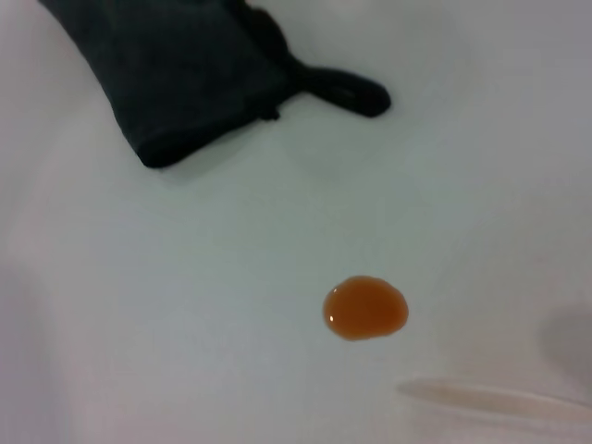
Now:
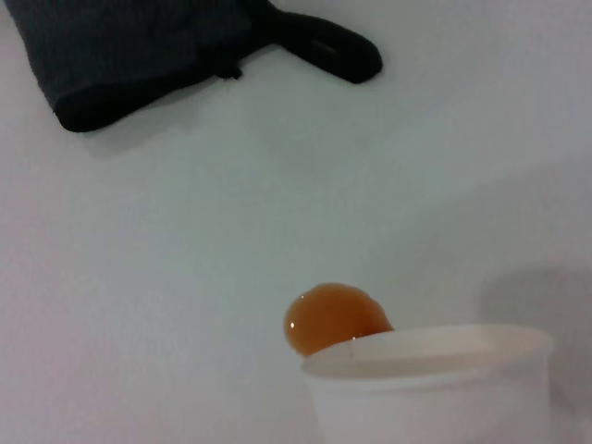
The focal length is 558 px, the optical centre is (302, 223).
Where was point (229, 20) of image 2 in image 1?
[268, 75]
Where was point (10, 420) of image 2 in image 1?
[109, 398]
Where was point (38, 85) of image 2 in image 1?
[123, 134]
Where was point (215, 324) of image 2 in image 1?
[268, 314]
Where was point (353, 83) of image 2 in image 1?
[369, 117]
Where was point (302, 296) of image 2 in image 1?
[336, 288]
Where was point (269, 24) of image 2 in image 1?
[300, 76]
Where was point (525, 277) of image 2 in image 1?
[518, 264]
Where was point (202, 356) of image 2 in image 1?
[258, 340]
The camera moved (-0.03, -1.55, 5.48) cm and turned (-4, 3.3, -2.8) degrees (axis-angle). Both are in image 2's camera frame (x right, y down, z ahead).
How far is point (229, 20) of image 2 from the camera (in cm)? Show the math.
Match in image 1: (268, 75)
Lens distortion: small
Corrected for the turn = (268, 75) rotated by (4, -3.3, 2.8) degrees = (243, 29)
Disparity in x = 243 − 229 = 14 px
Pixels from centre = 243 − 302 = -59 px
Depth = (focal length × move right − pixels from centre × move ahead) / disparity = (558 × (-0.03) − (-59) × 5.48) / 14 = (-16.74 − (-323.32)) / 14 = 306.58 / 14 = 21.9 cm
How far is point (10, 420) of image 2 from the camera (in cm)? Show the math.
Match in image 1: (109, 398)
Lens distortion: small
Corrected for the turn = (109, 398) rotated by (4, -3.3, 2.8) degrees = (69, 349)
Disparity in y = 349 − 420 = -71 px
Pixels from centre = 349 − 223 = 126 px
Depth = (focal length × move down − pixels from centre × move ahead) / disparity = (558 × (-1.55) − 126 × 5.48) / (-71) = (-864.9 − 690.48) / (-71) = -1555.38 / (-71) = 21.9 cm
